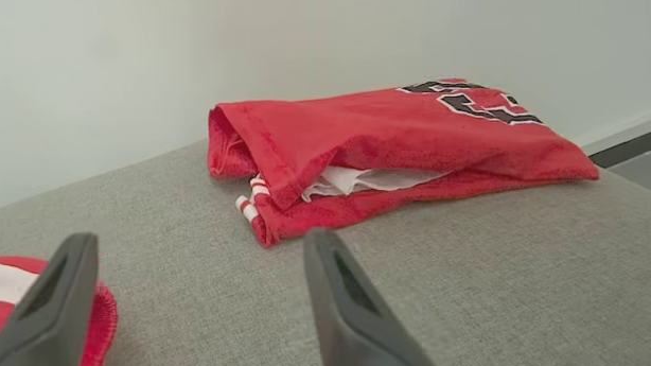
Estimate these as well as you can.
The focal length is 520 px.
Hey, which is nearer the camera, the folded jersey at <387, 140> or the surface at <512, 301>?
(a) the folded jersey at <387, 140> (b) the surface at <512, 301>
(b)
If you measured from the camera, would the surface at <29, 316> or the surface at <99, 23> be closer?
(a) the surface at <29, 316> (b) the surface at <99, 23>
(a)
What depth does the camera see the surface at <585, 292> at?
(a) 6 inches (b) 10 inches (c) 4 inches (d) 2 inches
(b)
The surface at <556, 337> — depth?
(a) 19 inches (b) 9 inches (c) 38 inches (d) 5 inches
(b)
Estimate the true distance between the folded jersey at <387, 140> and the surface at <585, 292>.
(a) 8 inches (b) 5 inches (c) 12 inches
(b)
